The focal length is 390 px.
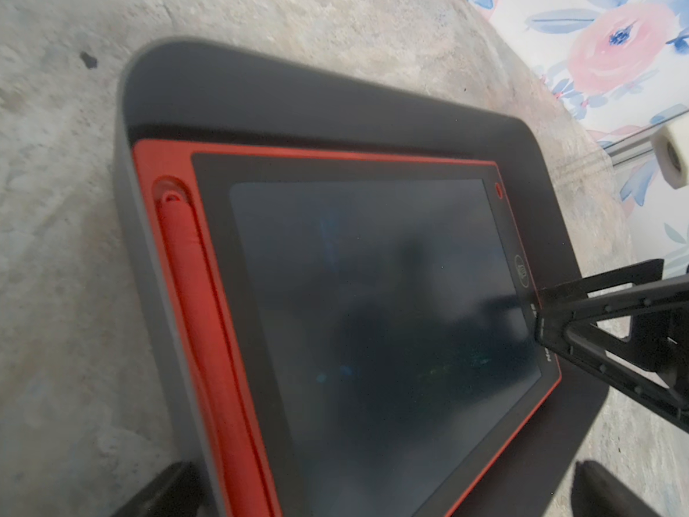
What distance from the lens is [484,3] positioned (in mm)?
406

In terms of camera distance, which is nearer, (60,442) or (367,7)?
(60,442)

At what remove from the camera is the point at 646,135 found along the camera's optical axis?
0.603m

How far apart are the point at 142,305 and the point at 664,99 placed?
0.733 m

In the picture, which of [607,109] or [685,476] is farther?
[607,109]

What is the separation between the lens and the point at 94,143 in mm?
128

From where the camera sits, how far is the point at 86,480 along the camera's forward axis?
108 millimetres

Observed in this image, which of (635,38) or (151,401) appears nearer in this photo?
(151,401)

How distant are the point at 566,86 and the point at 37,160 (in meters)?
0.601

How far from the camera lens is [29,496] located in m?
0.101

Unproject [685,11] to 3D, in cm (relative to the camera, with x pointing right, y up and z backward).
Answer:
(39.9, 27.1, -41.2)

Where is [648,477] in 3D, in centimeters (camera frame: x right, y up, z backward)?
(30.8, -20.8, -36.3)

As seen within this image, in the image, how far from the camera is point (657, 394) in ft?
0.512

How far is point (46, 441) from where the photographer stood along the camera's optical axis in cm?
10.5

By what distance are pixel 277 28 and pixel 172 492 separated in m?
0.181

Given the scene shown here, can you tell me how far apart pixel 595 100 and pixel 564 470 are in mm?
550

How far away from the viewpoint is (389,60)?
0.247 metres

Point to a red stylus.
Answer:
[209,364]
